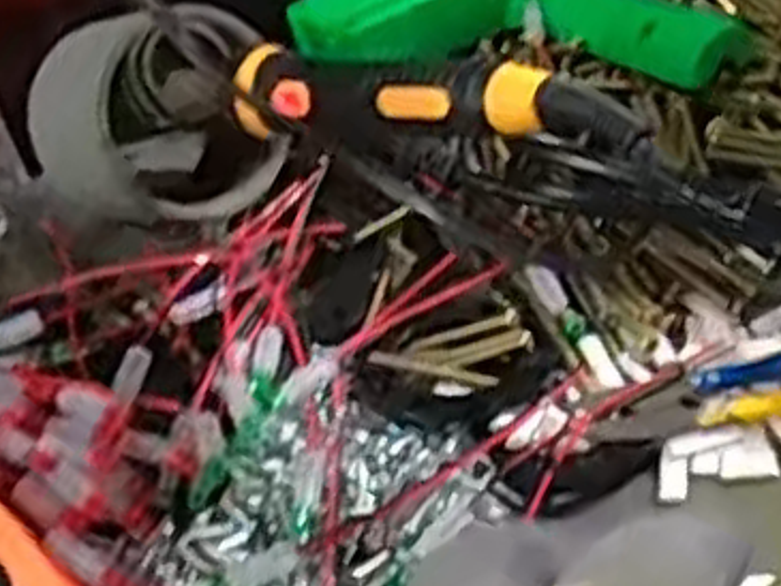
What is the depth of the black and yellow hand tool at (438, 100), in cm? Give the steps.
Edges: (230, 100), (647, 127)
True size parallel to the image plane ~ 10.5 cm
Apparent size = sqrt((647 - 230)**2 + (127 - 100)**2) = 418 px
Focal length ~ 1370 px
Distance from the camera = focal length * true size / apparent size = 1370 * 10.5 / 418 = 34.4 cm
